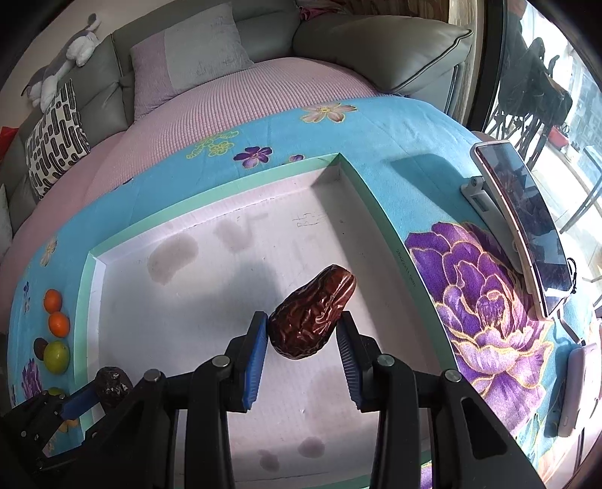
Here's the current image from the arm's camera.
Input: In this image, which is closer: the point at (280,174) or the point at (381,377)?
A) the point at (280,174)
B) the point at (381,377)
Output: B)
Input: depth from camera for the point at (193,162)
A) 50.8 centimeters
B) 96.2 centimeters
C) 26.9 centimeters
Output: C)
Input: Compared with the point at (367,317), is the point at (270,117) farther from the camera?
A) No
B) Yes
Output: B)
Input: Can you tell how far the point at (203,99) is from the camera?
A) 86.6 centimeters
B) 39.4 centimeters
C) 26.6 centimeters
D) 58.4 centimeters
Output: B)
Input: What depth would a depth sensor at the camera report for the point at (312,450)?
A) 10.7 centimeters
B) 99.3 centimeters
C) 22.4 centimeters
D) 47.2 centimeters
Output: A)
